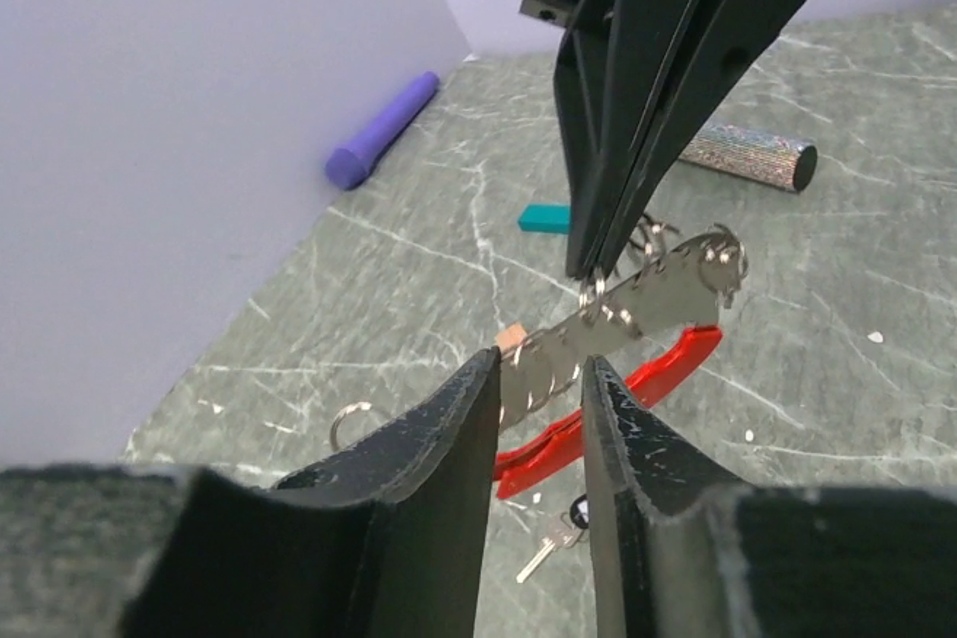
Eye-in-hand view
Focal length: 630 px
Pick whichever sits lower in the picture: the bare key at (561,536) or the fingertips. The bare key at (561,536) is lower in the picture.
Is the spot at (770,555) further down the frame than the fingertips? Yes.
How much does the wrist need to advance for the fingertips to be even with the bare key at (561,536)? 48 mm more.
